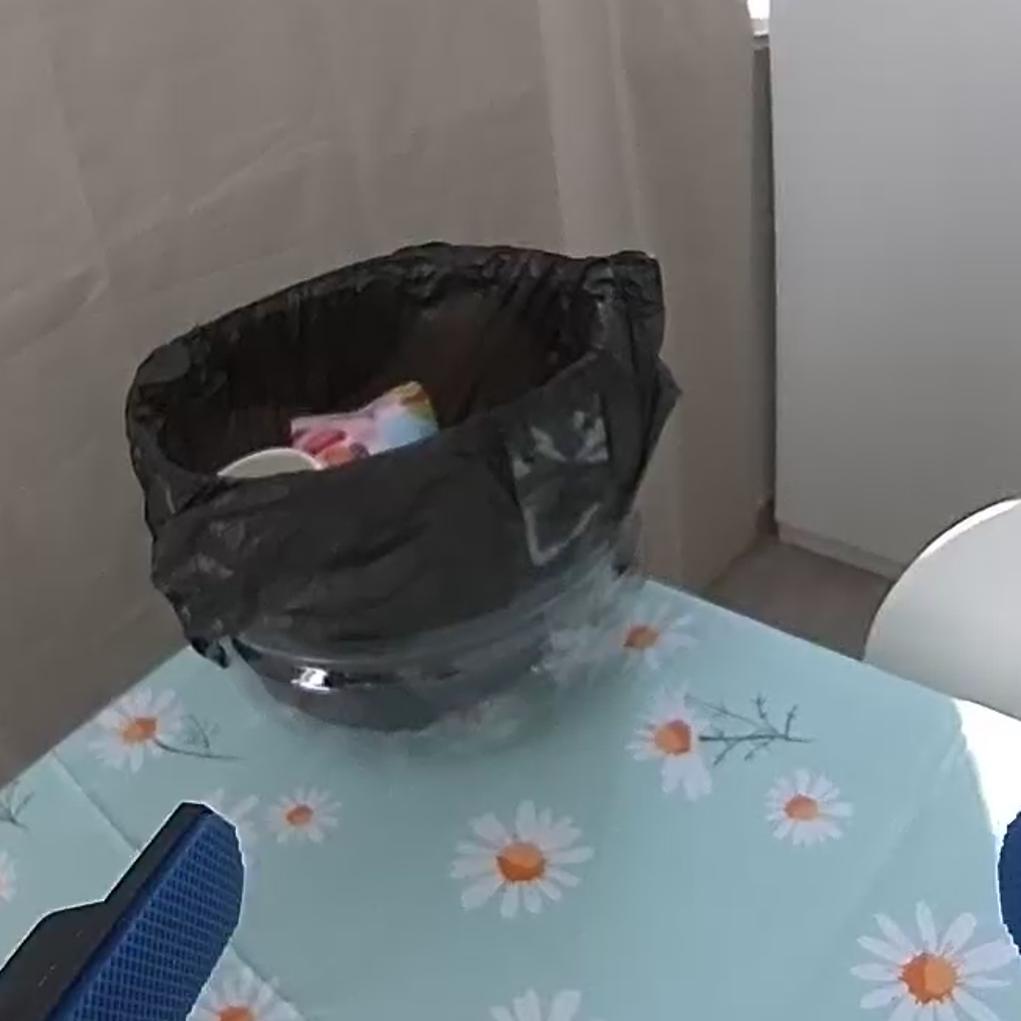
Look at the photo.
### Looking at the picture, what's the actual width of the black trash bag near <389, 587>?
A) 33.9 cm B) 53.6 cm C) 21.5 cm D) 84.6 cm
C)

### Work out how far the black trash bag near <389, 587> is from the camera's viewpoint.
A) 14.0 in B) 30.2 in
A)

